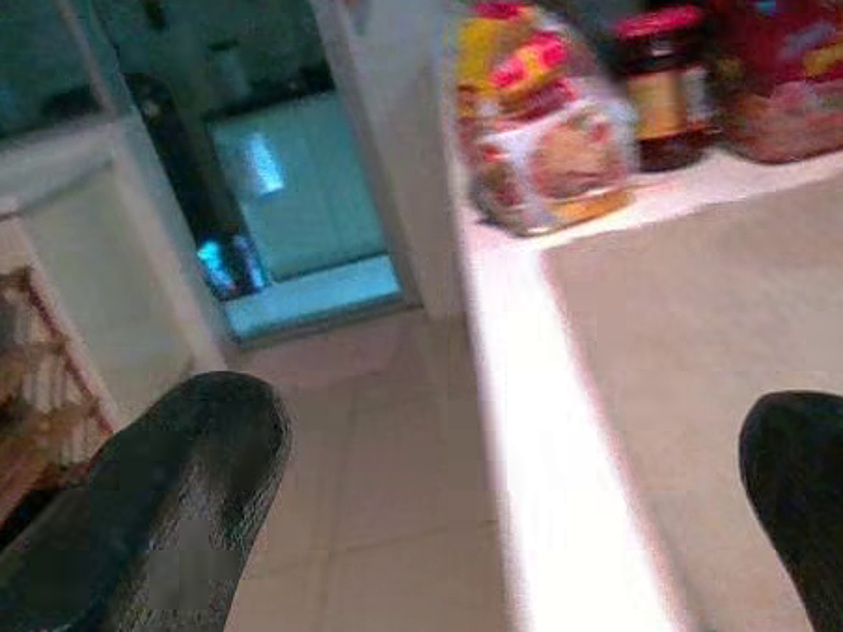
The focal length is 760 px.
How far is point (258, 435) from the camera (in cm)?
9.1
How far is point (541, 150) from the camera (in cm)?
48.5
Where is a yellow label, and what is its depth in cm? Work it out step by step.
Pixel: (657, 94)
Endpoints: (652, 75), (663, 137)
Apparent size = √((663 − 652)² + (137 − 75)²) = 63 px
Actual size ≈ 4.4 cm
Depth = focal length × actual size / apparent size = 760 × 4.4 / 63 = 53.1 cm
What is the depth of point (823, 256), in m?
0.373
